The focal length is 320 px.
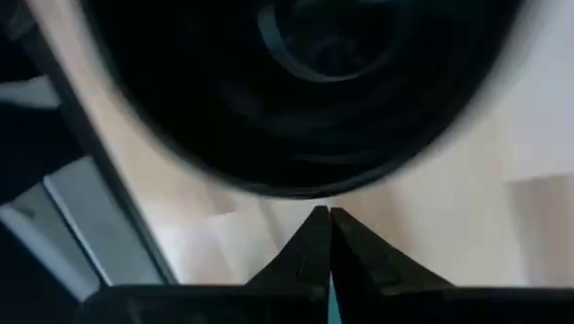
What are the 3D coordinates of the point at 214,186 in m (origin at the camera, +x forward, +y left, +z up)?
(0.207, 0.046, -0.016)

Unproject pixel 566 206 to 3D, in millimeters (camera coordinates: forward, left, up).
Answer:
(143, -131, -21)

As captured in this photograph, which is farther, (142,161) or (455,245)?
(142,161)

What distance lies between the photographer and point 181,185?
21.5 centimetres

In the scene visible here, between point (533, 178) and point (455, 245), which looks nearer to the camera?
point (533, 178)

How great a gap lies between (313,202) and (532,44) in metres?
0.127

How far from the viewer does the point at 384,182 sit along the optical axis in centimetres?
16.9

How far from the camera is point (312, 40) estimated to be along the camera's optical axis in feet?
0.504

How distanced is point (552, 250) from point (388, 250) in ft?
0.454

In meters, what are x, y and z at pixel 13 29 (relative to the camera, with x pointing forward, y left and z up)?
(0.207, 0.170, 0.082)

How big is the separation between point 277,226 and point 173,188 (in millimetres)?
76

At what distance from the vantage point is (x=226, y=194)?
20.6 centimetres

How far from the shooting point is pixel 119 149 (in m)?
0.222

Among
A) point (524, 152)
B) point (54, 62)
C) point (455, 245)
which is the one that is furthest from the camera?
point (54, 62)

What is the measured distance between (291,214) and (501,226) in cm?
11.3

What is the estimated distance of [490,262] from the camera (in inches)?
6.48

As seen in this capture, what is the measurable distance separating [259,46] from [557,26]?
4.94 inches

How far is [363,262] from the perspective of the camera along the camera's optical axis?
0.216ft

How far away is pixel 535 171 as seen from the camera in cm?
14.2

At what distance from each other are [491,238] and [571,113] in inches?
2.72

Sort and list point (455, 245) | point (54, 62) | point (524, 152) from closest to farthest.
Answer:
1. point (524, 152)
2. point (455, 245)
3. point (54, 62)

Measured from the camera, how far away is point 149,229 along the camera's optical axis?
0.242 meters

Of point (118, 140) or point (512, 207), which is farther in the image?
point (118, 140)
